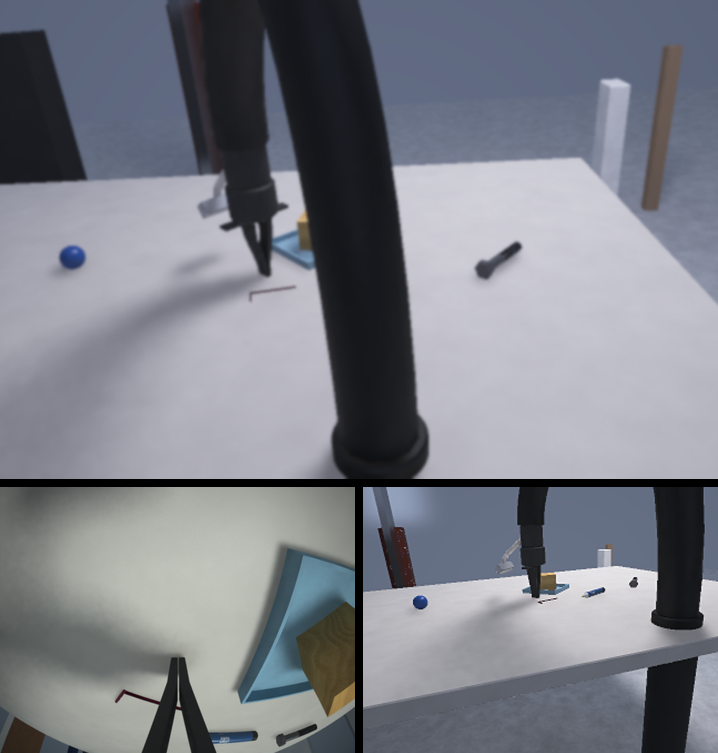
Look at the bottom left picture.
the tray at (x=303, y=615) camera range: 9 centimeters
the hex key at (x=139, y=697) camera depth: 14 centimeters
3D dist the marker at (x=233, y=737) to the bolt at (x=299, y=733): 19 centimeters
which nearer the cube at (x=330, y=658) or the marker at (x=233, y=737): the cube
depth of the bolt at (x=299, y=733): 25 centimeters
